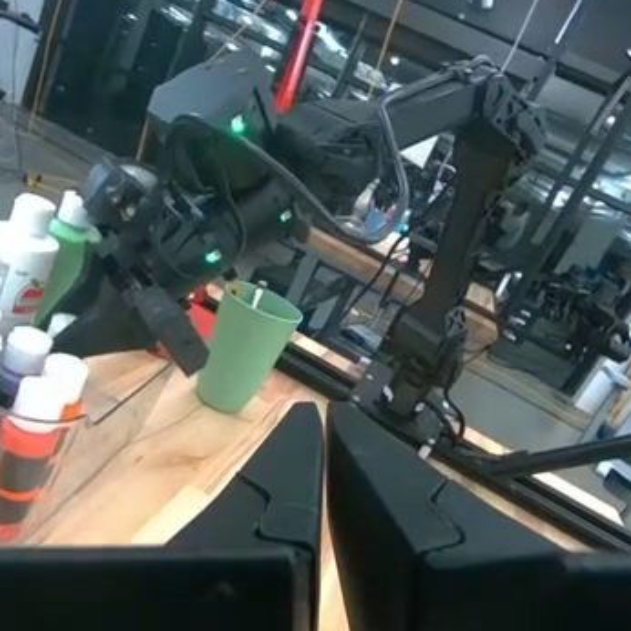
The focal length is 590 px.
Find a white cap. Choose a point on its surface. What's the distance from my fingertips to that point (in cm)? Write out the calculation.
Where the fingertips would meet: pixel (335, 427), depth ≈ 11.0 cm
White cap: pixel (28, 343), depth ≈ 36.6 cm
Ahead = object depth - fingertip depth = 36.6 - 11.0 = 25.6 cm
Right of the fingertips ≈ -16.7 cm
Down from the fingertips ≈ -0.7 cm
Total distance = sqrt(ahead^2 + right^2 + down^2) = sqrt(25.6^2 + (-16.7)^2 + (-0.7)^2) = 30.6 cm
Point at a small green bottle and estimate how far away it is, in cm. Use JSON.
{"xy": [72, 228], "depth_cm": 47.9}
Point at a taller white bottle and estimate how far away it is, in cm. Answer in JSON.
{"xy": [15, 263], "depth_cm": 41.8}
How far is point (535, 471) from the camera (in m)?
0.731
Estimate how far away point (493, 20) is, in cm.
392.4
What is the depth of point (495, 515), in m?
0.066
